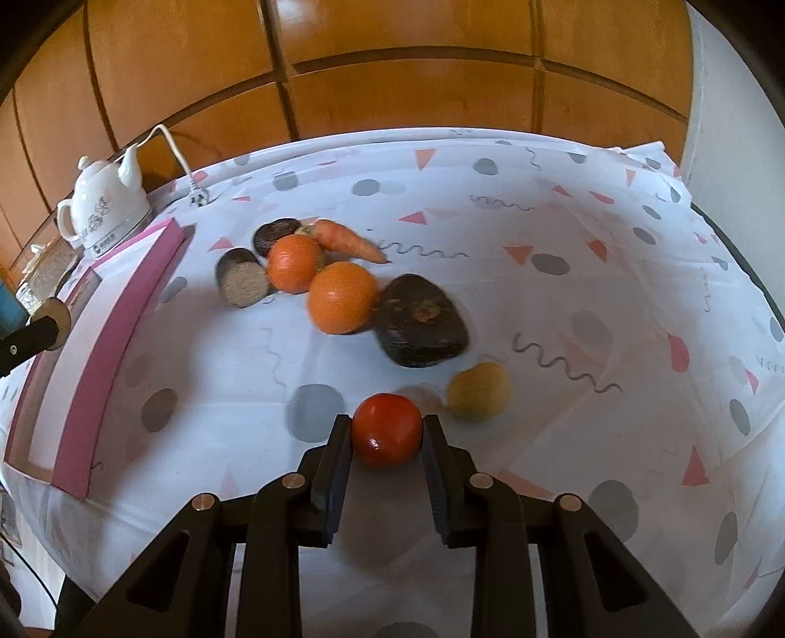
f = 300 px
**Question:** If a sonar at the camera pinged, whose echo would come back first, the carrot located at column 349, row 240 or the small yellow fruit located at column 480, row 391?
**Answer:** the small yellow fruit

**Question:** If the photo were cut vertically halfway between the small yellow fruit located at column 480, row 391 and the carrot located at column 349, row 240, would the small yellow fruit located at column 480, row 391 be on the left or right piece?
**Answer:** right

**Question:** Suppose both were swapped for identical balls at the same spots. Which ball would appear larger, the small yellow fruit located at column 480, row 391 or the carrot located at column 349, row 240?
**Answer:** the small yellow fruit

